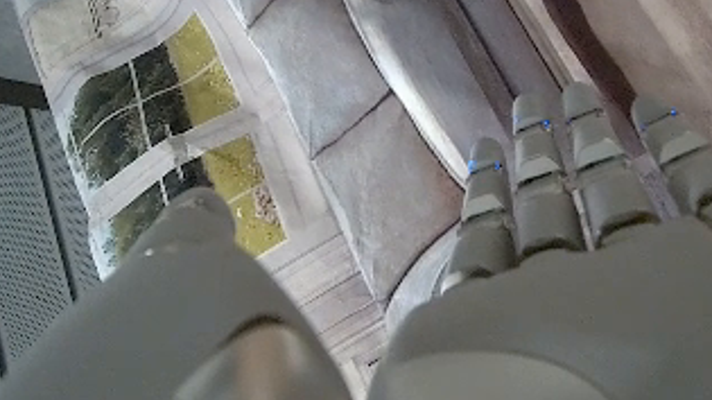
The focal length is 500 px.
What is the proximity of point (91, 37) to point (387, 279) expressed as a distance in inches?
22.88

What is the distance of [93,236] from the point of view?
0.777 m

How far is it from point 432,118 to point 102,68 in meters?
0.520

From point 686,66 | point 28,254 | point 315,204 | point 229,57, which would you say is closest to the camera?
point 686,66

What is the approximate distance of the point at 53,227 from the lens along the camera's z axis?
1.560 meters

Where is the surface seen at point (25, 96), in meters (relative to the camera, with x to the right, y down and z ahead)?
(-0.921, -0.289, 1.650)

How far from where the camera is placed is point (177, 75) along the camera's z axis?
2.535 ft

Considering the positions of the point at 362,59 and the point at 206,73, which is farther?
the point at 206,73

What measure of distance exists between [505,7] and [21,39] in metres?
1.426

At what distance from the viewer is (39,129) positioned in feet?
5.394

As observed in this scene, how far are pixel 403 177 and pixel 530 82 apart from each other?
0.181 m

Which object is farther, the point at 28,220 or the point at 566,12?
the point at 28,220

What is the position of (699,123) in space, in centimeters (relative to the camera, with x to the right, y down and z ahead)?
(35.9, -7.1, 46.2)

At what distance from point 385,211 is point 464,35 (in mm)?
215

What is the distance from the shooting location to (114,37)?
82.6 centimetres

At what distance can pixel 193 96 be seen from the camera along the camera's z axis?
0.754m

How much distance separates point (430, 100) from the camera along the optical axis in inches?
22.24

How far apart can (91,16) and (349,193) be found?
51.3 cm

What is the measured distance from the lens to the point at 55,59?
851 millimetres

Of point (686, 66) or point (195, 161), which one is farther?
point (195, 161)

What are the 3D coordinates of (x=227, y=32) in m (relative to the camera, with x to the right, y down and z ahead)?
(-0.173, -0.218, 0.734)

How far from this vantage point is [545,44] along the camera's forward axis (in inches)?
20.60

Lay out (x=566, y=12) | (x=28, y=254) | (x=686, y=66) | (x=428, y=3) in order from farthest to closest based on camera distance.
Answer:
1. (x=28, y=254)
2. (x=428, y=3)
3. (x=566, y=12)
4. (x=686, y=66)
